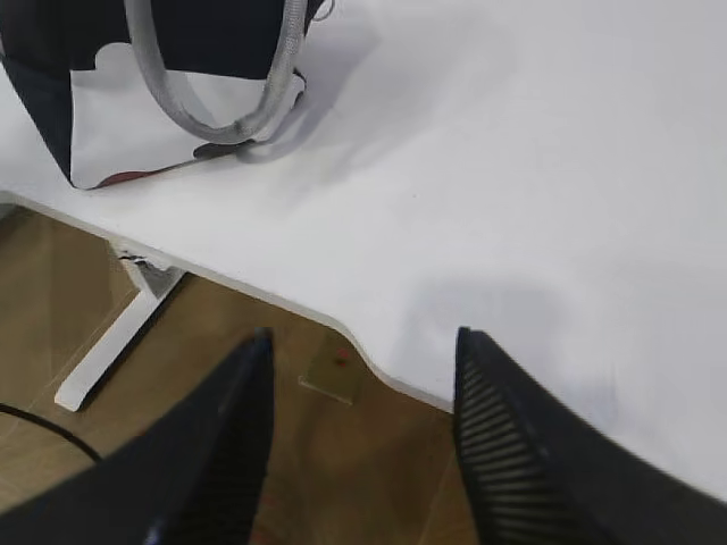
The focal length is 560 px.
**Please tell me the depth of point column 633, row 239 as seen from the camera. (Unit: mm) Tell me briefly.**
Relative to the camera, point column 633, row 239 sits at a depth of 421 millimetres.

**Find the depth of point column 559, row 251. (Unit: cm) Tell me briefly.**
From the lens, point column 559, row 251 is about 41.7 centimetres away.

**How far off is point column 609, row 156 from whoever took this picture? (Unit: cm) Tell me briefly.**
Measured from the camera, point column 609, row 156 is 47.5 centimetres away.

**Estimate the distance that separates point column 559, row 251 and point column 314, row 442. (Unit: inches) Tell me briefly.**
From point column 559, row 251 to point column 314, row 442 it is 36.3 inches.

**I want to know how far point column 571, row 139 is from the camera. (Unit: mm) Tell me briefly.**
From the lens, point column 571, row 139 is about 489 millimetres away.

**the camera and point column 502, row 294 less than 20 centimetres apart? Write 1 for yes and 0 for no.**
0

